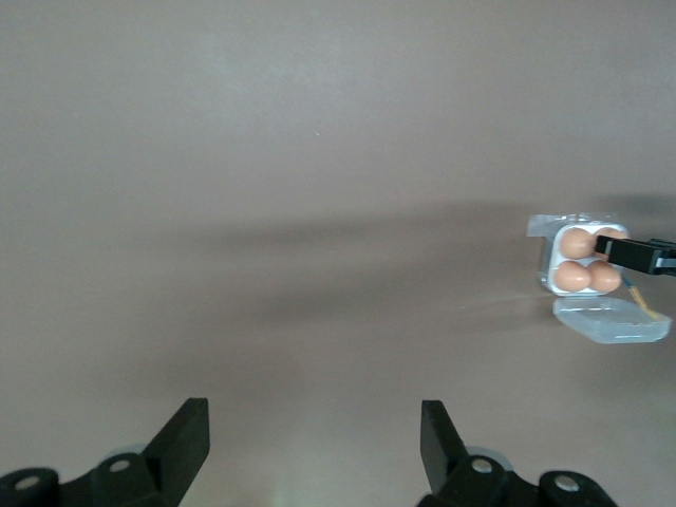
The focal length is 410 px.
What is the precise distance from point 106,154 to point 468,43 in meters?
0.449

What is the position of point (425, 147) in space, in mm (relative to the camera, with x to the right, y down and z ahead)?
(106, -140, 515)

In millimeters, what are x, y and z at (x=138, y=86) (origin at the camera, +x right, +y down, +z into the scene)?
(-229, -195, 460)

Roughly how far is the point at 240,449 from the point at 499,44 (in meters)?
0.648

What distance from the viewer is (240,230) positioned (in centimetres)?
51.6

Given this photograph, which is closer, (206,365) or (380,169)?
(380,169)

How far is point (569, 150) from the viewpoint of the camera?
537 mm

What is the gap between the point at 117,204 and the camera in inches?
19.33

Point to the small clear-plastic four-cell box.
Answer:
[590, 260]

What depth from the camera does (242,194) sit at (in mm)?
505

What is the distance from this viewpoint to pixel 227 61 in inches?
18.26

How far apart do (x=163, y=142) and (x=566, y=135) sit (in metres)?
0.507

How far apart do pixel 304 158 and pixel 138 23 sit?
0.754 feet

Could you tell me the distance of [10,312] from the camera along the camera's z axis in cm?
51.1

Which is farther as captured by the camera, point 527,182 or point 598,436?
point 598,436

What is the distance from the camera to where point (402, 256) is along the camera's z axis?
21.66 inches

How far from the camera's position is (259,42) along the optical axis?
0.462 metres

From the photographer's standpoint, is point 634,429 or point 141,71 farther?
point 634,429
